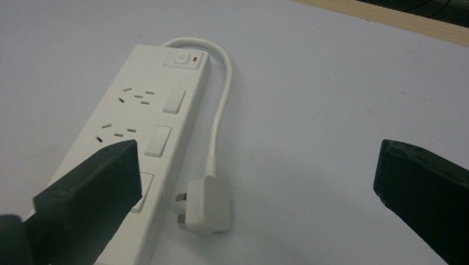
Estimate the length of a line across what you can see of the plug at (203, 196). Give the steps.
True size ≈ 3.5 cm
Opposite edges: (203, 178), (203, 231)
Size in the image = 231 − 178 = 53 px
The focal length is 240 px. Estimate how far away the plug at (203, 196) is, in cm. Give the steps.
Depth = focal length × true size / size in the image = 240 × 3.5 / 53 = 15.8 cm
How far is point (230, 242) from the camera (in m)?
0.18
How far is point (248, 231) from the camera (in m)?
0.18
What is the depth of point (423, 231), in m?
0.07
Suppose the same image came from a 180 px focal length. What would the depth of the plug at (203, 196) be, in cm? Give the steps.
Depth = focal length × true size / size in the image = 180 × 3.5 / 53 = 11.9 cm
